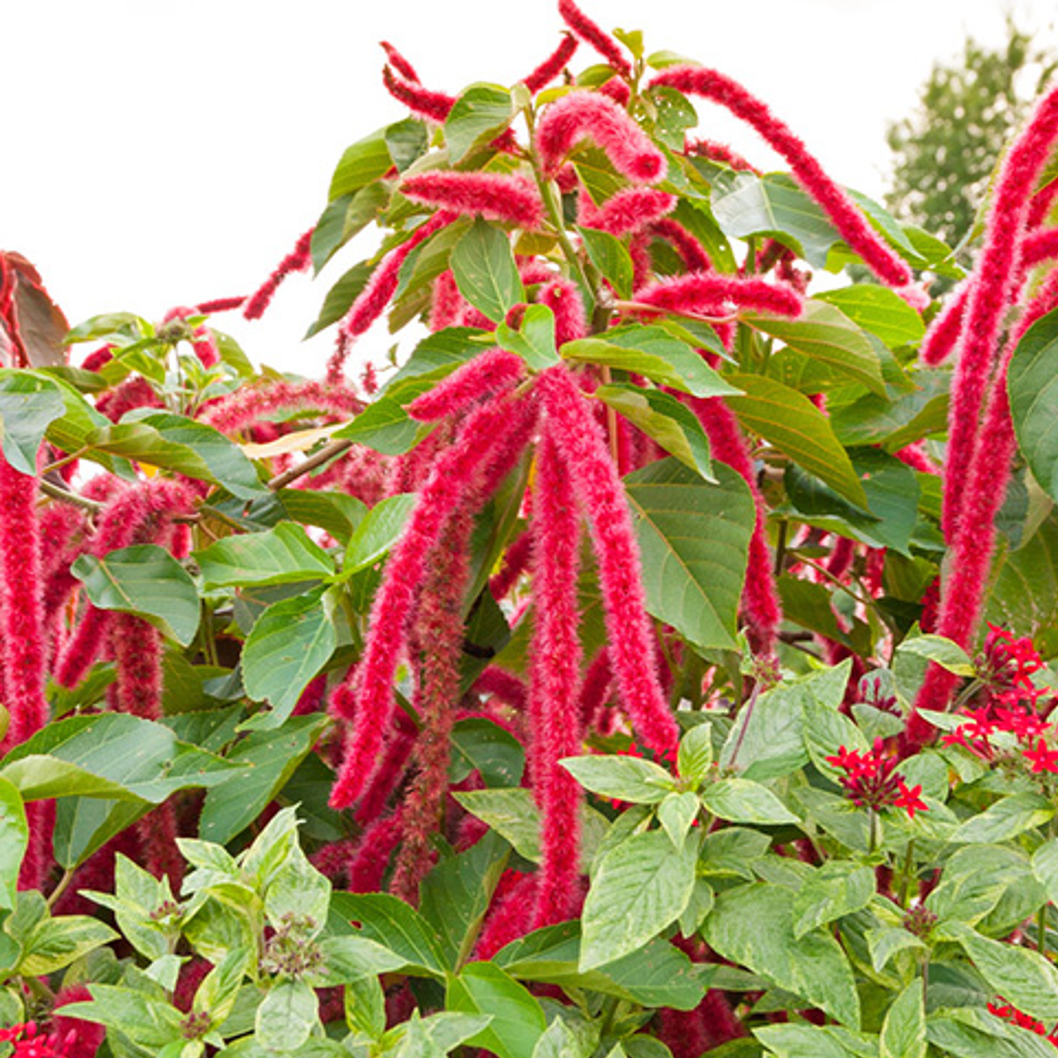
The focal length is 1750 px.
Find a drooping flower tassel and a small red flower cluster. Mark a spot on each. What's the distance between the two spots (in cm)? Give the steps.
Drooping flower tassel: pixel (557, 680), depth ≈ 94.2 cm
Small red flower cluster: pixel (876, 781), depth ≈ 94.0 cm
Offset in the image plane ≈ 18.0 cm
Depth offset = 94.2 - 94.0 = 0.2 cm
Straight-line distance = √(offset in the image plane² + depth offset²) = √(18.0² + 0.2²) = 18.0 cm
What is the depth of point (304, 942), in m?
0.849
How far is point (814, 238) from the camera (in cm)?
124.7
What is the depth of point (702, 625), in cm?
101.8
